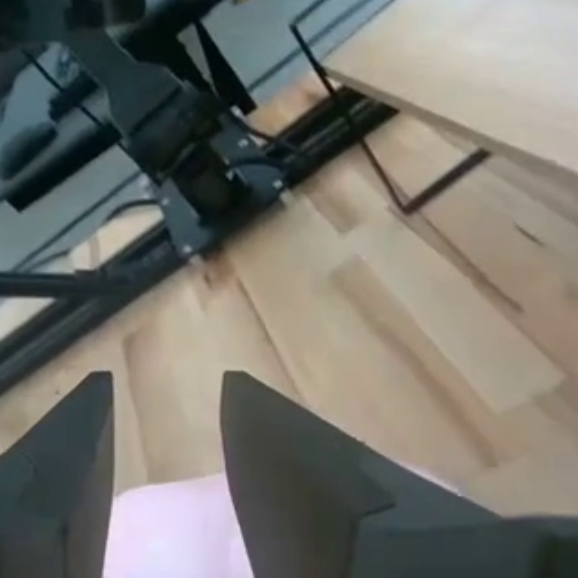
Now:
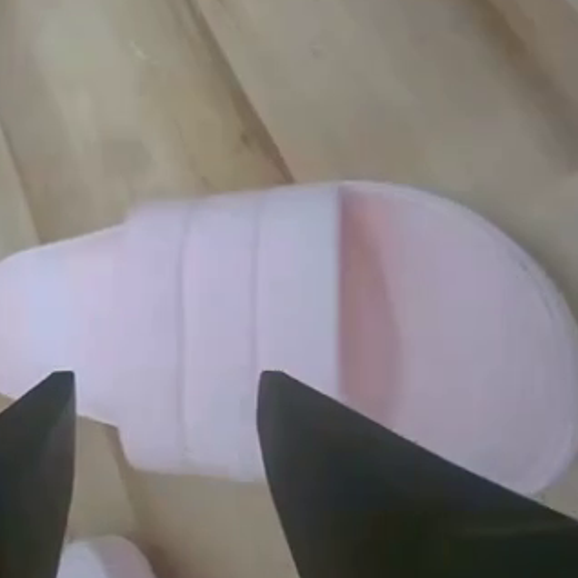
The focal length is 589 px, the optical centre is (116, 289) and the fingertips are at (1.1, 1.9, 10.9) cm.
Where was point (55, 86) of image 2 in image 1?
[183, 395]
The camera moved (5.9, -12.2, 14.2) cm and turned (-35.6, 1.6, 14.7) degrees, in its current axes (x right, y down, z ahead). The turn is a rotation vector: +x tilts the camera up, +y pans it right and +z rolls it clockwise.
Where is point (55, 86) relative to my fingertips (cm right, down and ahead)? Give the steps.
In image 1: (183, 395)
Lens distortion: small
Corrected for the turn = (183, 395) rotated by (35.6, -1.6, -14.7) degrees = (147, -8)
Shift in y = -8 - 86 = -94 px
Pixels from centre = -8 - 289 = -297 px
Depth = (focal length · move down - pixels from centre · move ahead) / shift = (589 · (-12.2) - (-297) · 14.2) / (-94) = (-7185.8 - (-4217.4)) / (-94) = -2968.4 / (-94) = 31.6 cm
Right of the camera = (x - centre x) · depth / focal length = (55 - 116) · 31.6 / 589 = -3.3 cm
Down from the camera = (y - centre y) · depth / focal length = (86 - 289) · 31.6 / 589 = -10.9 cm
Offset = (right, down, depth) - fingertips = (-3.3, -10.9, 31.6) - (1.1, 1.9, 10.9) = (-4.4, -12.8, 20.7) cm
Between the fingers? no
